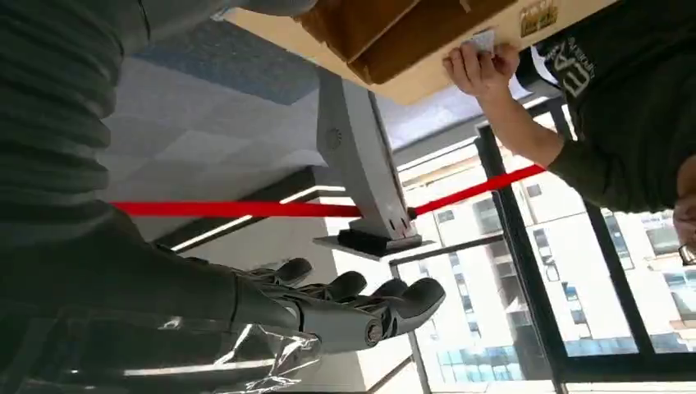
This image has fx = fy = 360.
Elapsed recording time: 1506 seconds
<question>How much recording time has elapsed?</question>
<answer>The elapsed recording time is 1506 seconds.</answer>
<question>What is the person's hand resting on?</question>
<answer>A cardboard box</answer>
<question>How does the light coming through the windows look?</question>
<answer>Very bright and overexposed</answer>
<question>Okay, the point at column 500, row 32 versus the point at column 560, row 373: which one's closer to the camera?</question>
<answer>The point at column 500, row 32 is in front.</answer>
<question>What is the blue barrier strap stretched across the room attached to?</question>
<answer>The strap is red, not blue, and it is attached to a grey post.</answer>
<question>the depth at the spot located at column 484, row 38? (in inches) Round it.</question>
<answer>Estimated at 22 inches.</answer>
